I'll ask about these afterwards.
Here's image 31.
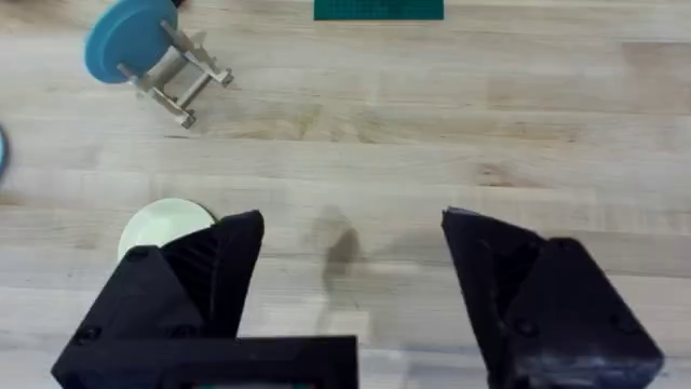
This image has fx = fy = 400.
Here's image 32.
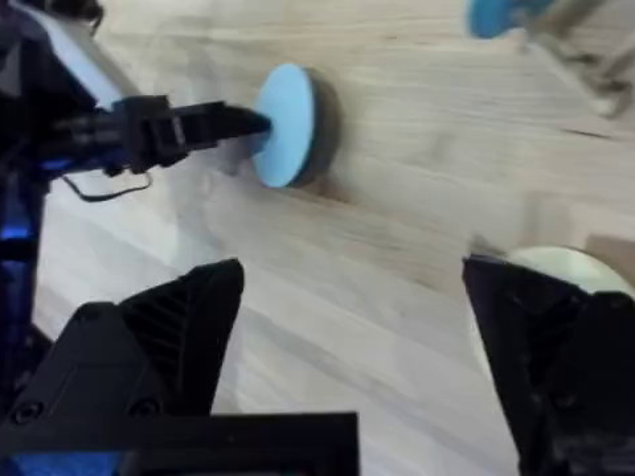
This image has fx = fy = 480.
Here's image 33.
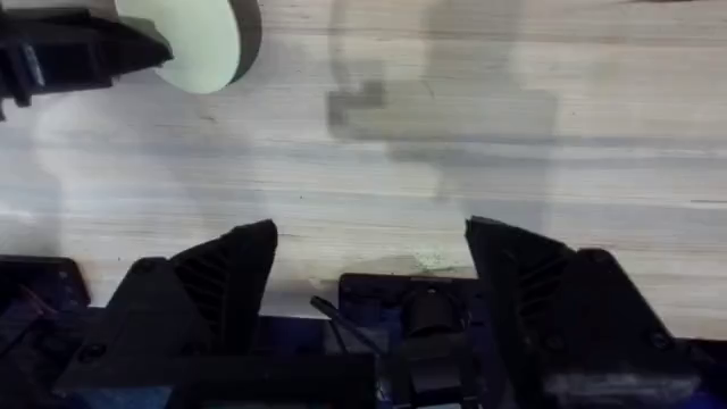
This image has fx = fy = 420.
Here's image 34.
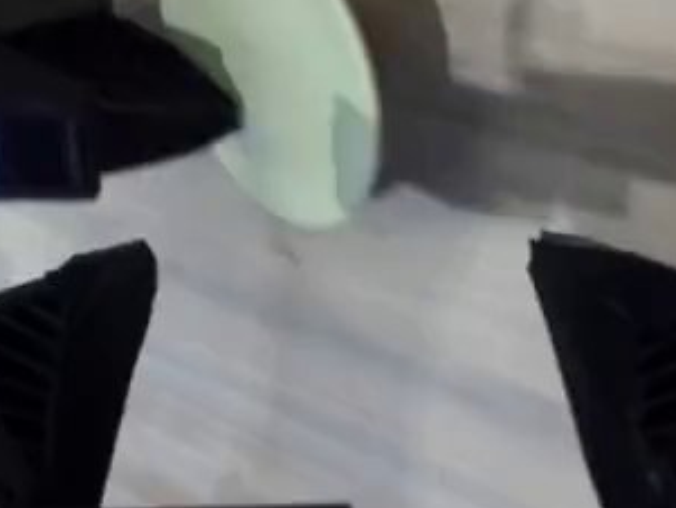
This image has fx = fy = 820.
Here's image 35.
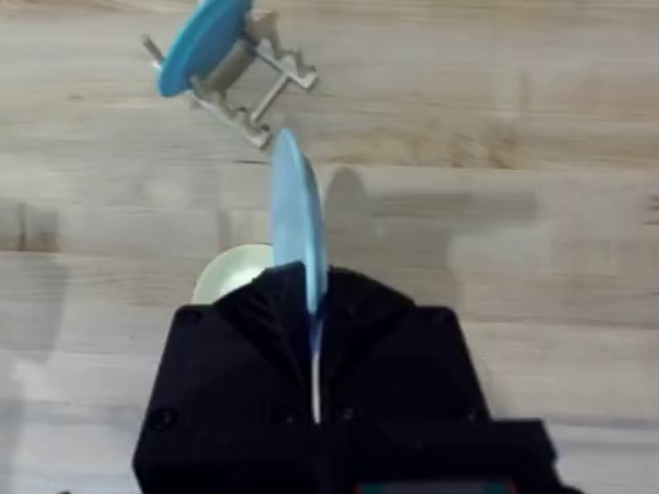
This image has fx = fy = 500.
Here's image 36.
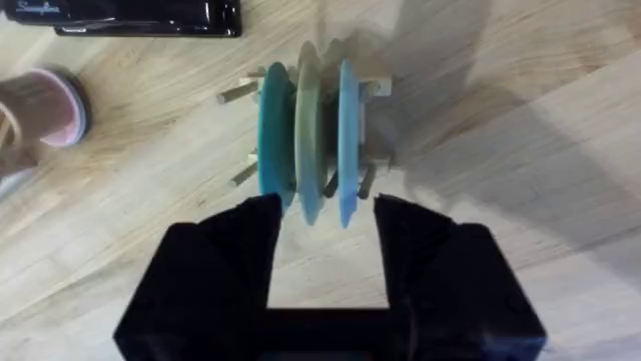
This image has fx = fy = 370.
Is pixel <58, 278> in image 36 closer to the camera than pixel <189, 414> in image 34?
No.
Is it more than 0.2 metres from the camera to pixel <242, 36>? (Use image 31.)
Yes.
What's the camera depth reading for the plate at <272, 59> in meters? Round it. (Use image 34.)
Roughly 0.28 metres.
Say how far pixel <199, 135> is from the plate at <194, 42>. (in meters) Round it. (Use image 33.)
Roughly 0.09 metres.
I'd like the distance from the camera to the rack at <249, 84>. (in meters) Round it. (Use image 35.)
Roughly 0.45 metres.
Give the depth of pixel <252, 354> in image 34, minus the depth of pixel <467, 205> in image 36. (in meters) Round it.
0.06 metres.
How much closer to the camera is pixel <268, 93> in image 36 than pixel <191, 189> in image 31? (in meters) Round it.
0.23 metres.
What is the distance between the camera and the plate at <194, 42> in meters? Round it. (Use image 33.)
Roughly 0.33 metres.
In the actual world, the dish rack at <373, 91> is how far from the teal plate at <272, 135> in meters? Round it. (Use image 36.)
Roughly 0.10 metres.
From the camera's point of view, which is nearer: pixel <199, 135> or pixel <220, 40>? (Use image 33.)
Pixel <220, 40>.
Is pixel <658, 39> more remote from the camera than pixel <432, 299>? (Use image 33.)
No.
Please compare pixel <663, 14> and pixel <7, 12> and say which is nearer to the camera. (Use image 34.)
Pixel <663, 14>.
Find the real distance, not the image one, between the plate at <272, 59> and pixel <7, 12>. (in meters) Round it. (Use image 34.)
Roughly 0.10 metres.
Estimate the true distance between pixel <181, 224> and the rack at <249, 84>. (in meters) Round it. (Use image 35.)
Roughly 0.14 metres.
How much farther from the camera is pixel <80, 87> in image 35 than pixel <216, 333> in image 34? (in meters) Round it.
0.08 metres.
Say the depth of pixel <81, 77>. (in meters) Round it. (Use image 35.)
Roughly 0.46 metres.
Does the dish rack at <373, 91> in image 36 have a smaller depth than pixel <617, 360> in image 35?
Yes.
